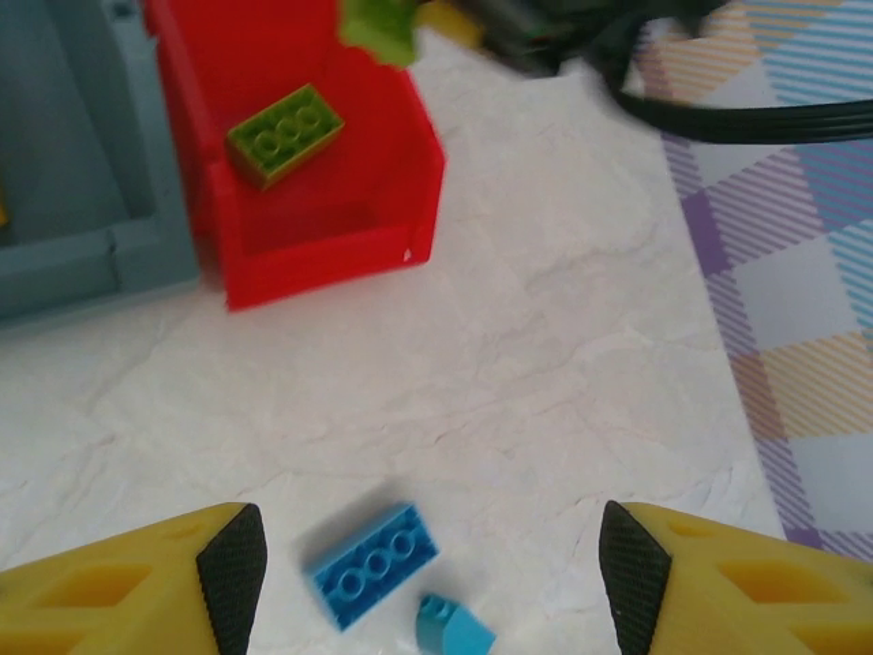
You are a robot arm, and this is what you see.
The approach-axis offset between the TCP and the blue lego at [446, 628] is 106mm.
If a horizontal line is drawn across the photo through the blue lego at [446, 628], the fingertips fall above it.
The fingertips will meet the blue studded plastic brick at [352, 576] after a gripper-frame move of 38mm left, 154mm down and 116mm forward.
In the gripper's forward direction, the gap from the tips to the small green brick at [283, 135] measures 252mm.
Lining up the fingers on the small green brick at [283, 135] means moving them 83mm left and 38mm up.
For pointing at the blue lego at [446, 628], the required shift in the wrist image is down.
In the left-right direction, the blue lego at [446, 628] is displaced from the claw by 9mm right.
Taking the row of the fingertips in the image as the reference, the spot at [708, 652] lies below it.
